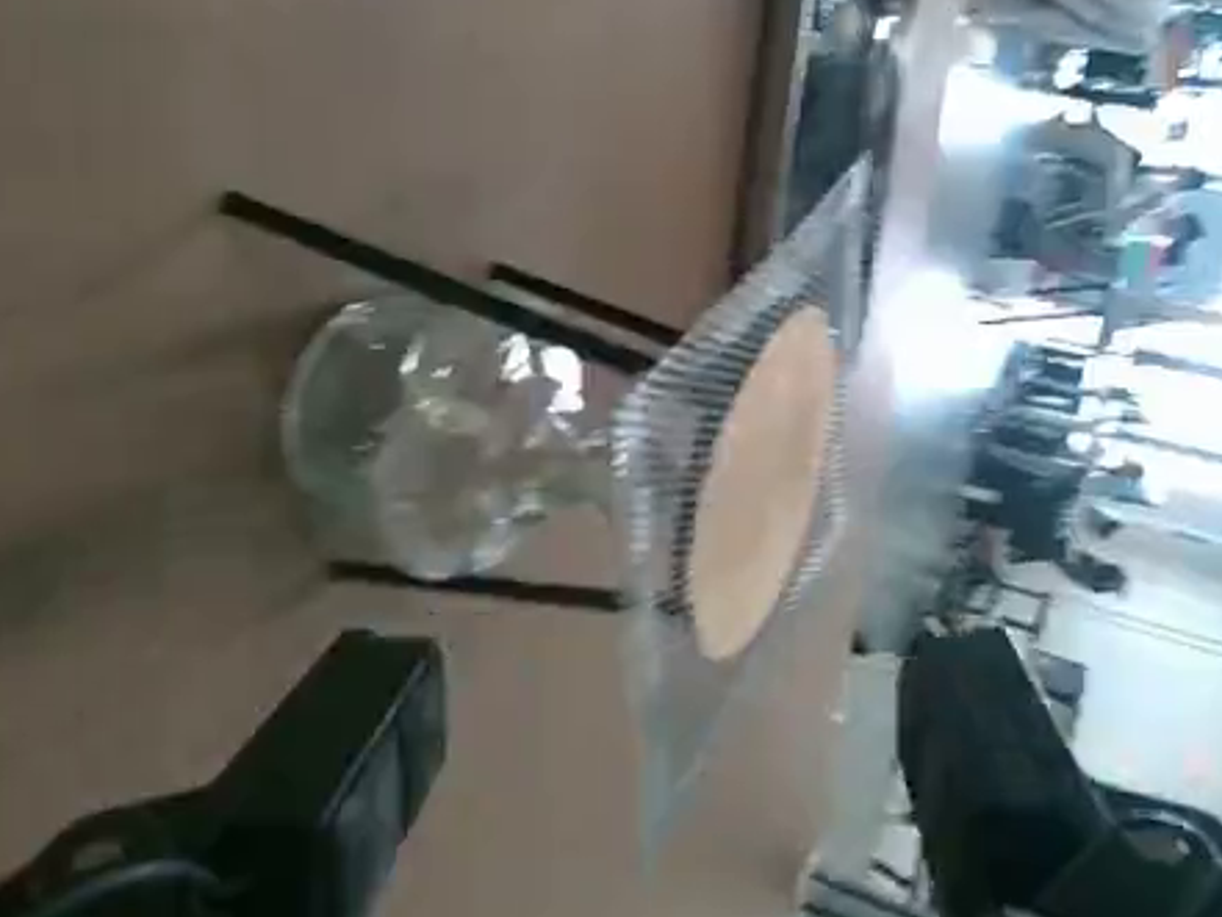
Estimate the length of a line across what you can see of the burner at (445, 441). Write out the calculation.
Physical span ≈ 7.9 cm
Opposite edges: (284, 405), (578, 472)
Span in the image = sqrt((578 - 284)^2 + (472 - 405)^2) = 302 px
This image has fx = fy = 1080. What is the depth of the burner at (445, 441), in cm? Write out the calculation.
Depth = focal length * physical span / span in the image = 1080 * 7.9 / 302 = 28.3 cm
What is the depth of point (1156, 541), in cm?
625.1
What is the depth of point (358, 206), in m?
0.285
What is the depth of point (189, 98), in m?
0.230
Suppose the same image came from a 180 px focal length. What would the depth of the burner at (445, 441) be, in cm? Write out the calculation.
Depth = focal length * physical span / span in the image = 180 * 7.9 / 302 = 4.7 cm
